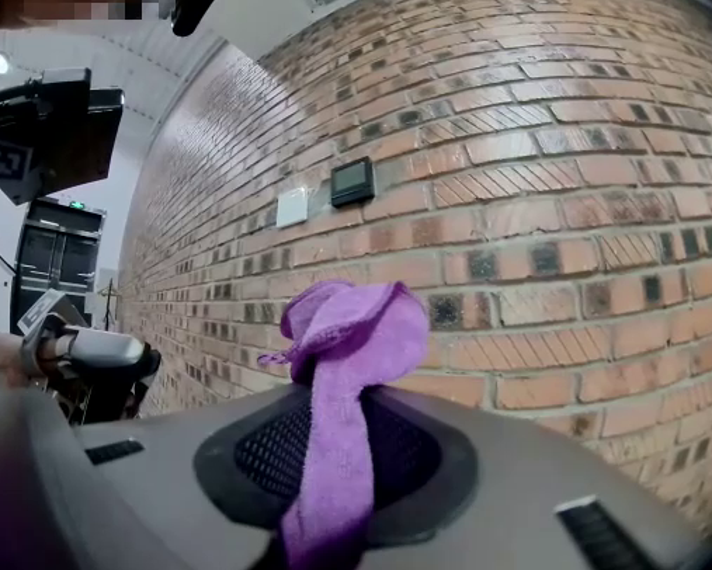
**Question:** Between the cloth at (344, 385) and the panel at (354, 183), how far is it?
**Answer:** They're about 0.374 metres apart.

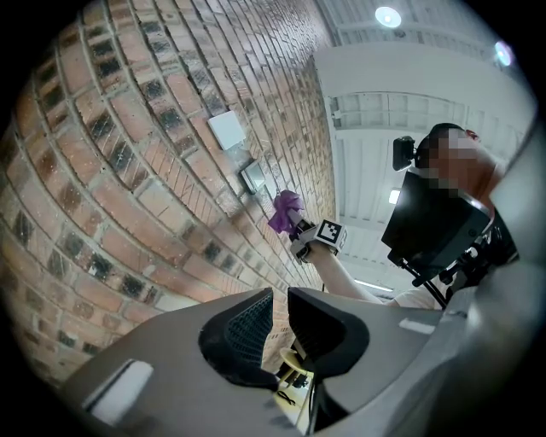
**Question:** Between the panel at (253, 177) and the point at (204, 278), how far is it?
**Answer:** They're about 0.339 metres apart.

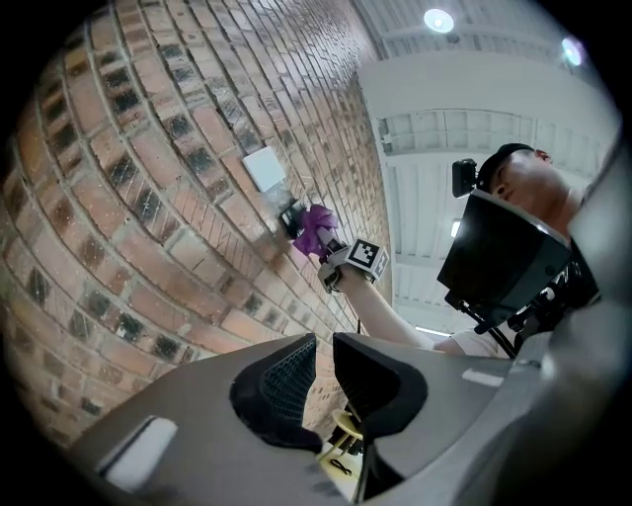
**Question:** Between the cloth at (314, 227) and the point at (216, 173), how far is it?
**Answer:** They're about 0.270 metres apart.

